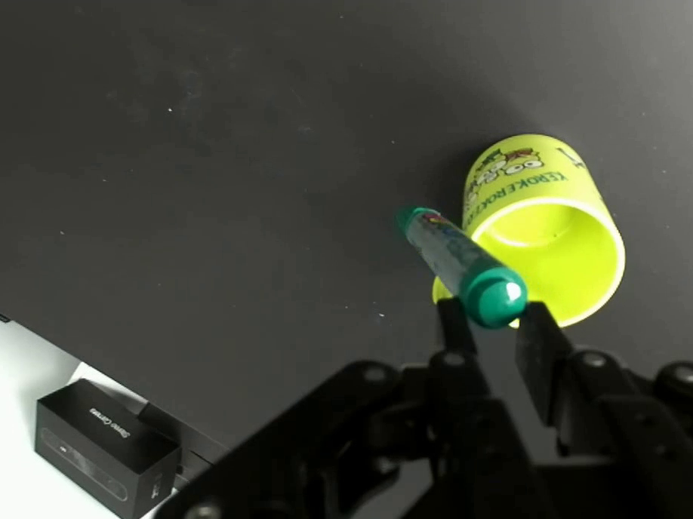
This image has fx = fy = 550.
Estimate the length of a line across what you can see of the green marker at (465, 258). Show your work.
Actual span ≈ 1.8 cm
Opposite edges: (440, 279), (480, 247)
Span in pixels = √((480 − 440)² + (279 − 247)²) = 51 px
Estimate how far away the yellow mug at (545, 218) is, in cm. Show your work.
Actual span ≈ 11.9 cm
Opposite edges: (482, 153), (615, 290)
Span in pixels = √((615 − 482)² + (290 − 153)²) = 191 px
Depth = focal length × actual span / span in pixels = 550 × 11.9 / 191 = 34.3 cm
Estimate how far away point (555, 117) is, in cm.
35.0
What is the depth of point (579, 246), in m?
0.341
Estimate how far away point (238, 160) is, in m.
0.390
